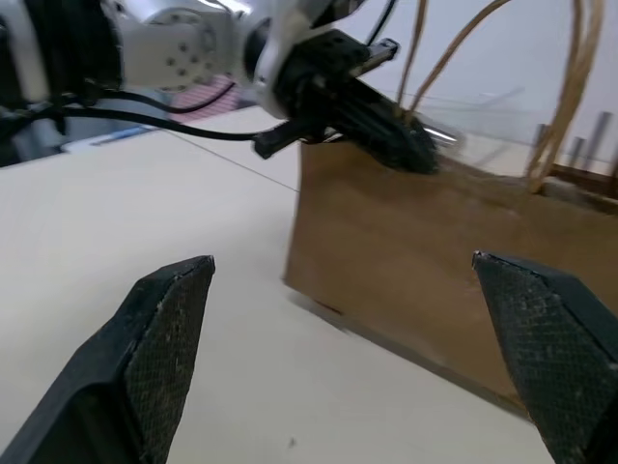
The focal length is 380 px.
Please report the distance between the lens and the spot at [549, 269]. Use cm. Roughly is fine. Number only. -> 8
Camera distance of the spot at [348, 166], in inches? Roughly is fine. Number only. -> 10
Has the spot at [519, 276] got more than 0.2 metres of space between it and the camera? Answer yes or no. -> no
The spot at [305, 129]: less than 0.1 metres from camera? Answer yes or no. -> no
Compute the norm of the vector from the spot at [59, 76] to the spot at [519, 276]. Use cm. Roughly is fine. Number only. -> 24
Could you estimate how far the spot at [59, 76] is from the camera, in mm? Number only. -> 209
